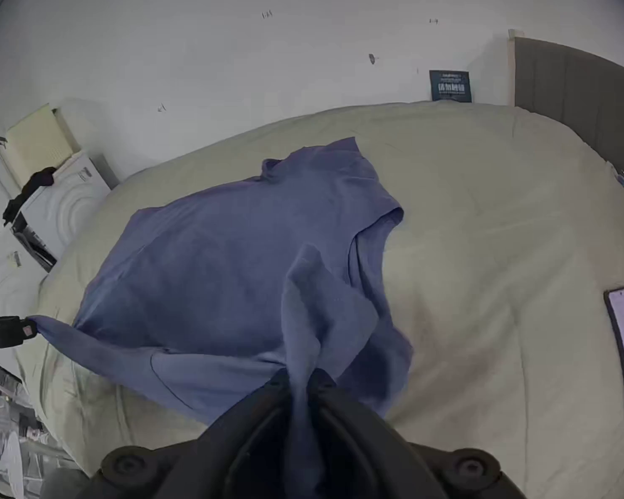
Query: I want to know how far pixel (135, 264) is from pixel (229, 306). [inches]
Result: 9.9
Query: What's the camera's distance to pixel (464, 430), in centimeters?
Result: 12.9
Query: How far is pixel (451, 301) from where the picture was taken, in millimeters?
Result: 210
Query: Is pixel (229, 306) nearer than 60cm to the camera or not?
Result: Yes
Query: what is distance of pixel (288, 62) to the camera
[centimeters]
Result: 75.6
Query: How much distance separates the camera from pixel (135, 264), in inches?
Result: 14.3
